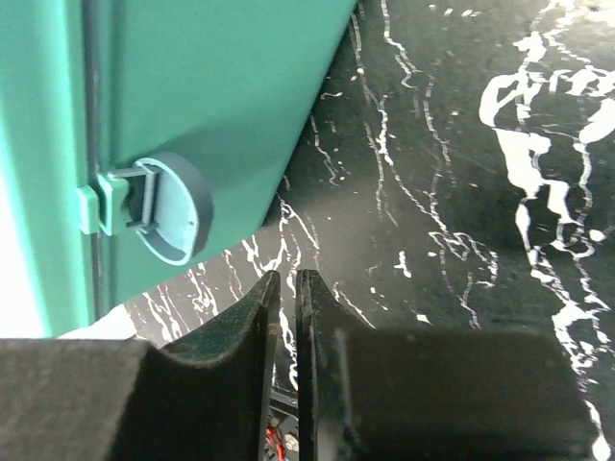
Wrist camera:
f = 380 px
> From the camera's viewpoint, is pixel column 540, row 103 closer in than pixel column 82, row 90?
Options: No | Yes
No
> Distance from camera to pixel column 135, row 181: does it exceed 10 cm?
Options: Yes | No
Yes
> Pixel column 82, row 90 to pixel column 178, row 383, how far?
Options: 16.6 cm | 9.7 cm | 3.3 cm | 5.6 cm
9.7 cm
> Depth to pixel column 248, row 274, please.
Options: 18.2 cm | 57.4 cm | 32.3 cm
32.3 cm
> For this image, determine the depth of pixel column 443, row 242.
Options: 19.4 cm | 6.6 cm | 3.9 cm | 11.3 cm
19.4 cm
> If I drew a straight line from pixel column 443, row 242 to pixel column 540, row 103, how long would it be?
Options: 4.7 cm | 7.7 cm
7.7 cm
